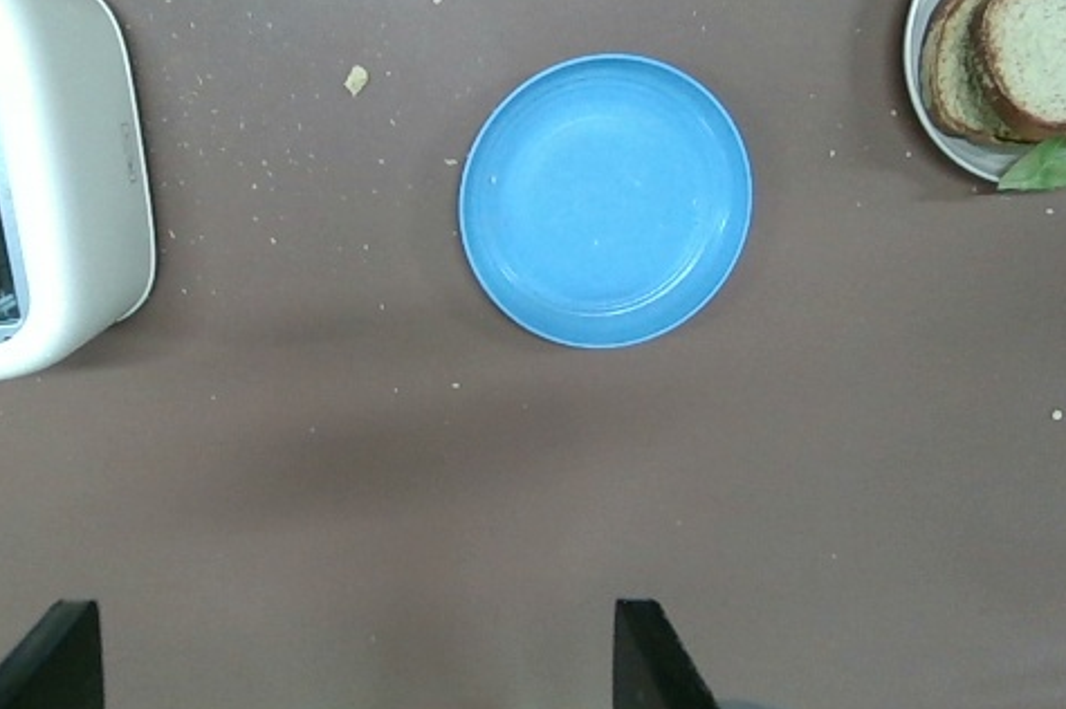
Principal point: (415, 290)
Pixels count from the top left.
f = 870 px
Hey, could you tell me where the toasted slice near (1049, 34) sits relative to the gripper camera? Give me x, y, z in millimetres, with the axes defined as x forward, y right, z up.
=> (526, 387, 156)
